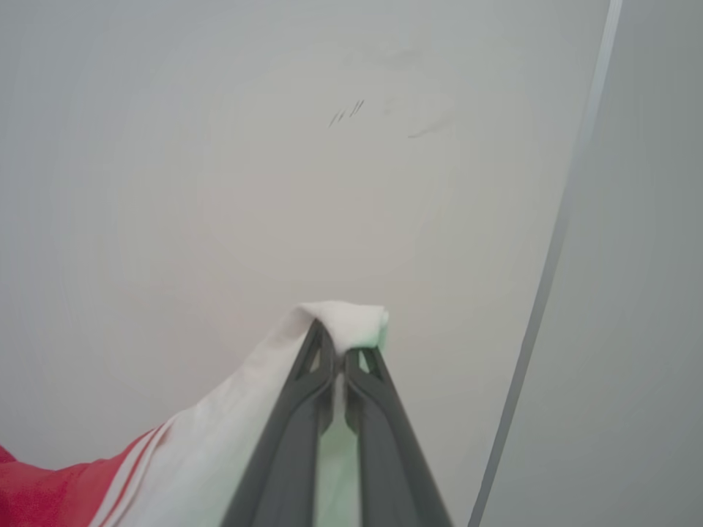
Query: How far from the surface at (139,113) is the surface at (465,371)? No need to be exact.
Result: 50cm
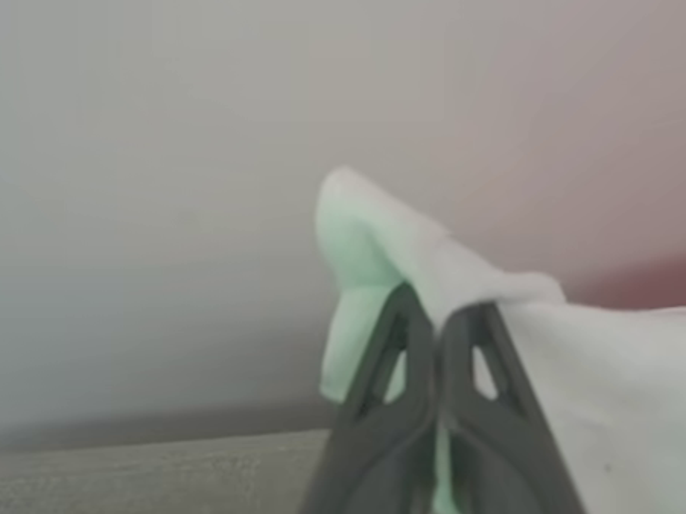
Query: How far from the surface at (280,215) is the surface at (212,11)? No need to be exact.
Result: 12cm
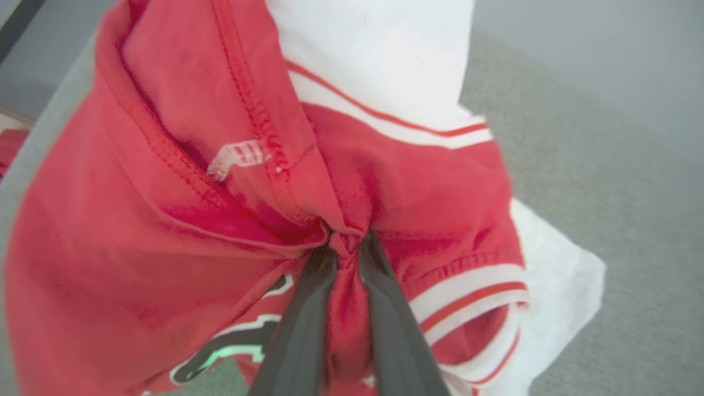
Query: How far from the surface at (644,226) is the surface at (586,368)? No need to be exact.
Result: 11cm
